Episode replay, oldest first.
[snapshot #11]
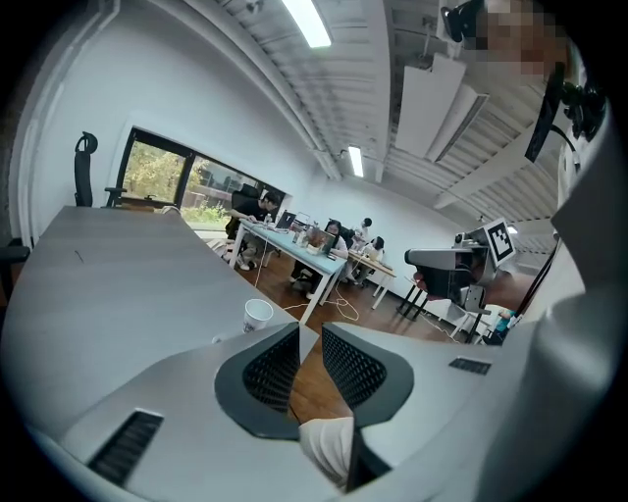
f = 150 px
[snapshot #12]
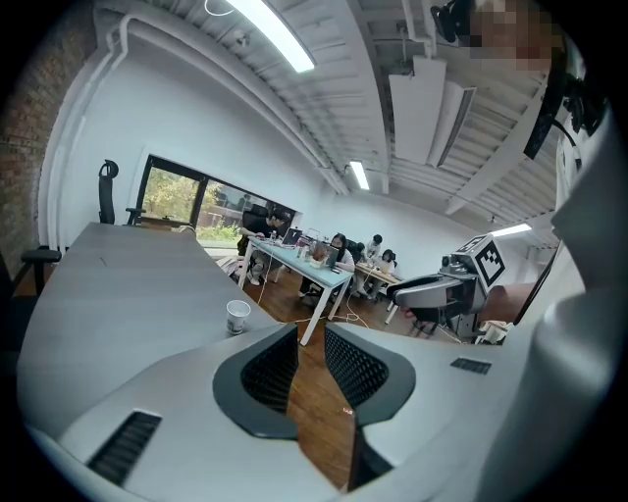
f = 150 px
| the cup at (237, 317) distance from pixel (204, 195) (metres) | 2.41 |
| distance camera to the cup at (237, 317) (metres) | 0.38 |
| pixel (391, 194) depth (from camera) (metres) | 3.72 |
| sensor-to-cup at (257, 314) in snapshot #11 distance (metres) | 0.38 |
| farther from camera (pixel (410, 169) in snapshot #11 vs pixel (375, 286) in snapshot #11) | pixel (375, 286) in snapshot #11 |
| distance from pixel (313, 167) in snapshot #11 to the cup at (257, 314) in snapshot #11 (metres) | 4.47 |
